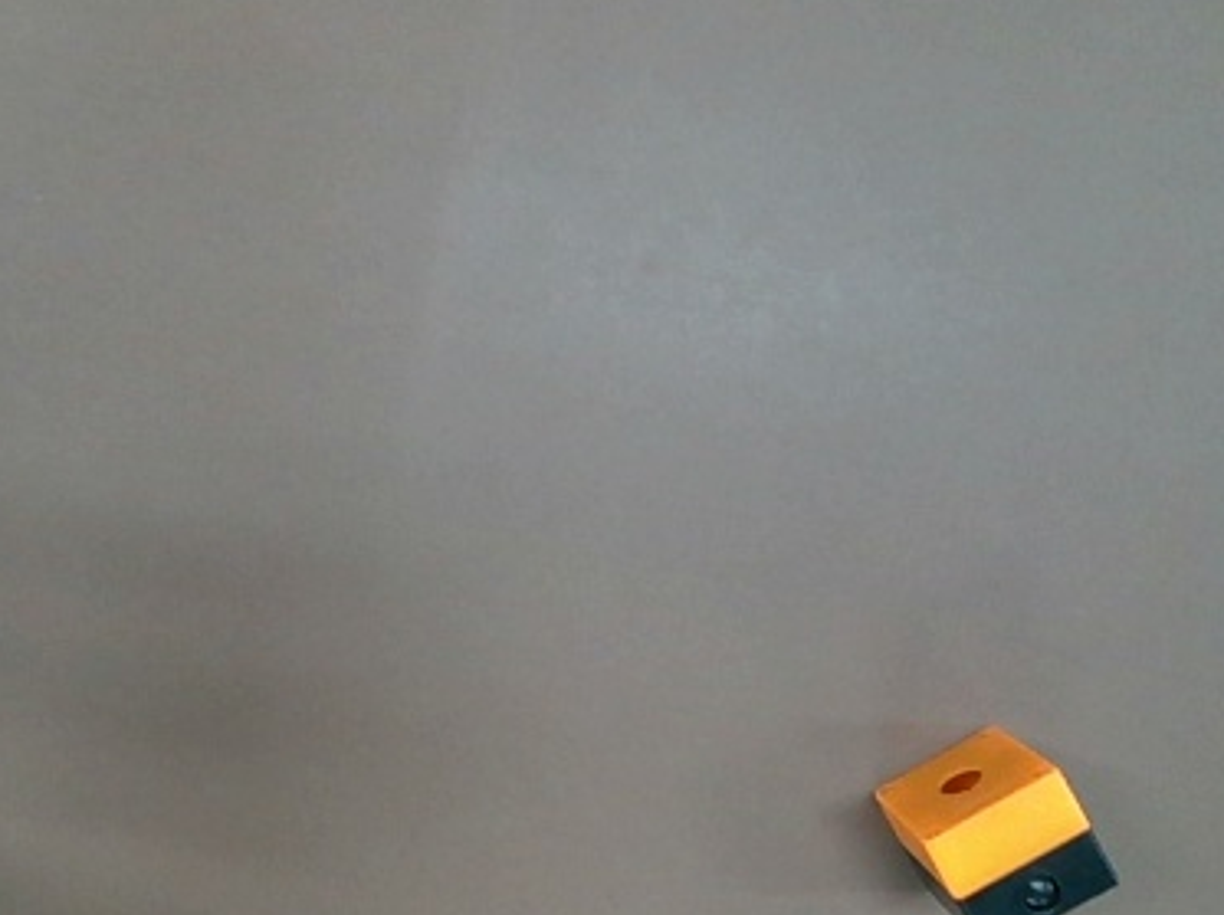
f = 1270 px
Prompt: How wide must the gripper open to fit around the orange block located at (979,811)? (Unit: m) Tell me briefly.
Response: Just about 0.077 m.

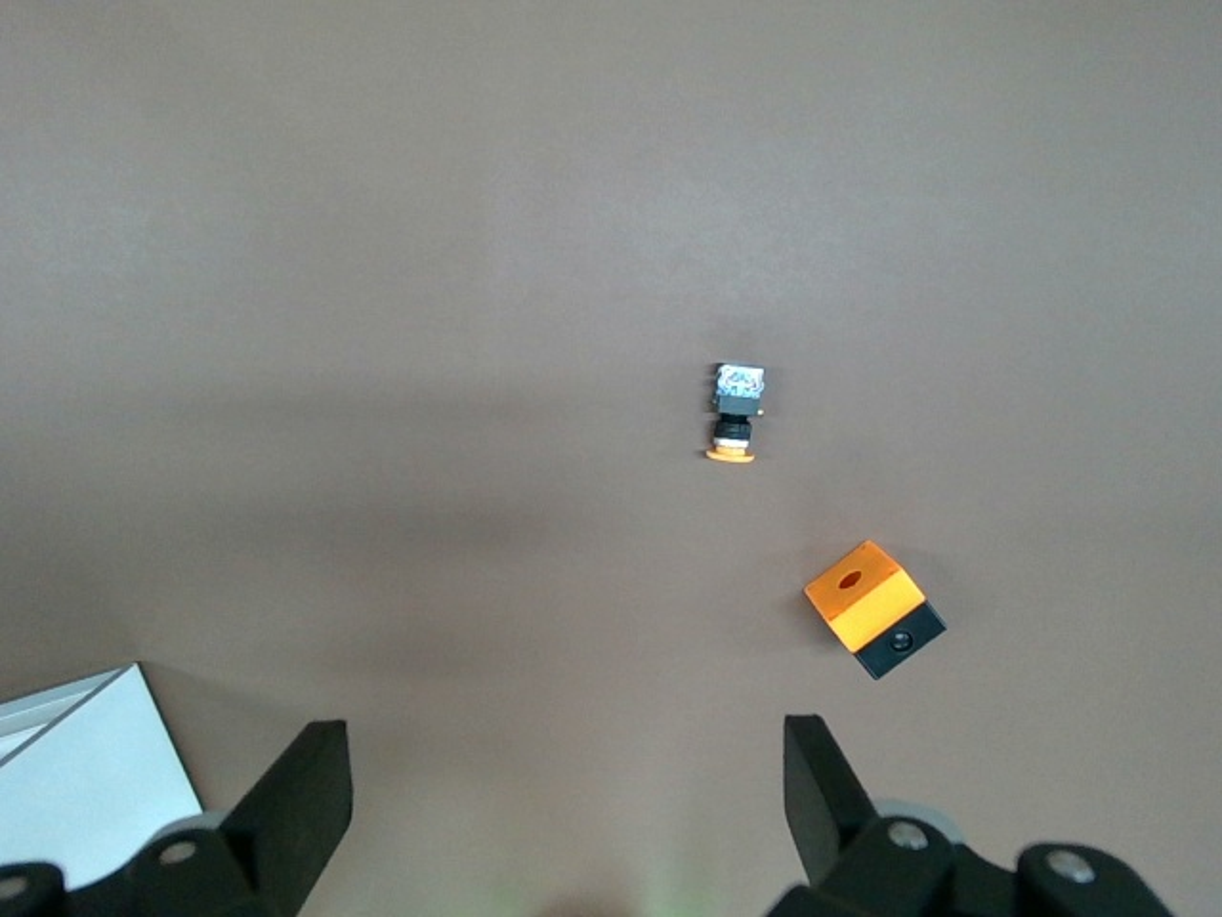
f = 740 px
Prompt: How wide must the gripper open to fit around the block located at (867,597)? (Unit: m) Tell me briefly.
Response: Just about 0.072 m.

